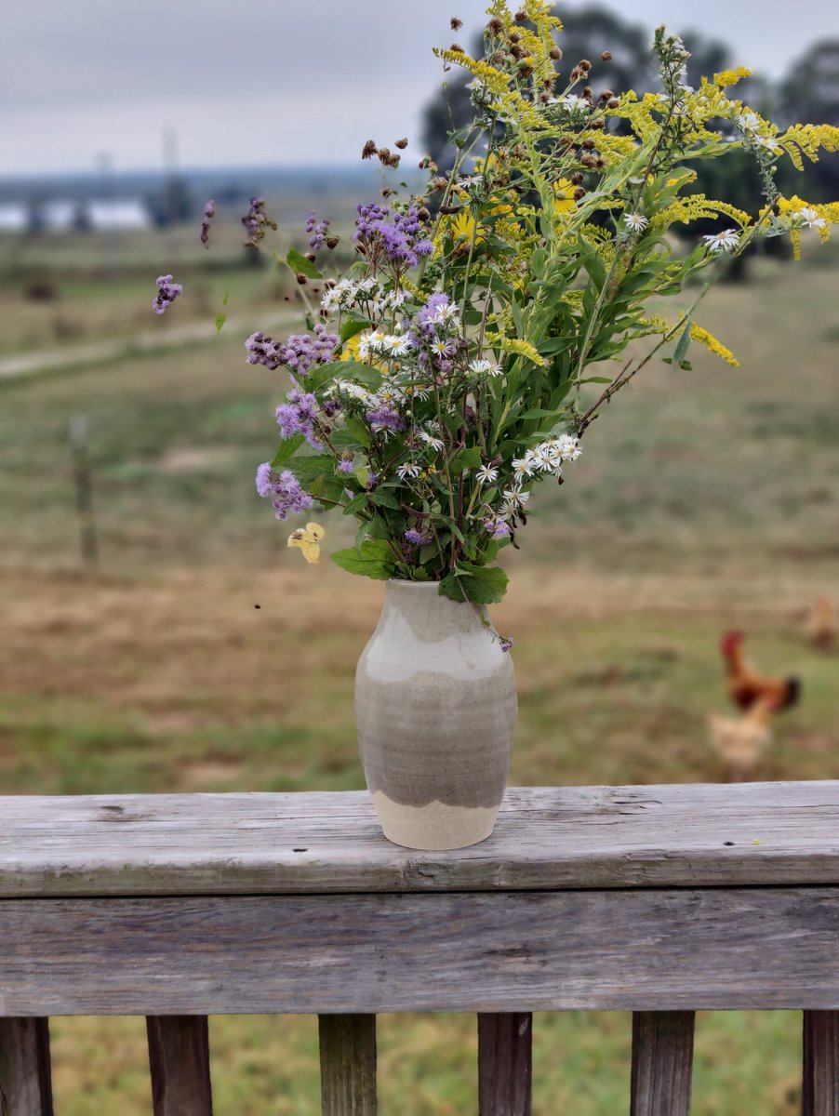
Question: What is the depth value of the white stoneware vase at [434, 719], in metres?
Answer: About 1.36 m.

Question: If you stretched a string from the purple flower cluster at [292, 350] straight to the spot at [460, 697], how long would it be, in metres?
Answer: About 0.30 m.

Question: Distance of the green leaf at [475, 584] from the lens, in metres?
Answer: About 1.37 m.

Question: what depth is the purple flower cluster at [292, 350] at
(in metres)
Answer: About 1.35 m.

